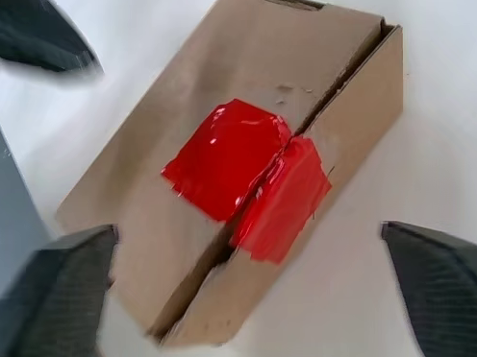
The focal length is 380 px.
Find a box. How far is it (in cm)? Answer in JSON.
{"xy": [319, 64], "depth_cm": 13.8}
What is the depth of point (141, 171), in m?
0.158
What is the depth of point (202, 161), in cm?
14.2
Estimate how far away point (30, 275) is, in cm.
6.7
